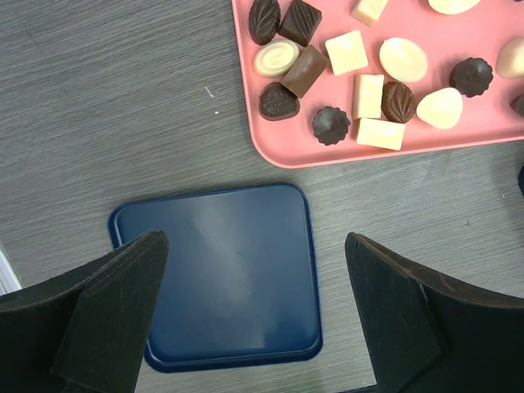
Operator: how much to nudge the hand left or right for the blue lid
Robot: 40 millimeters left
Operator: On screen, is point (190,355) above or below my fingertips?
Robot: below
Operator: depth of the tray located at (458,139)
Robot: 267 millimeters
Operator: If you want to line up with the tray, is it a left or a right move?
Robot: right
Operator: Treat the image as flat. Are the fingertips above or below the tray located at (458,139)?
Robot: below
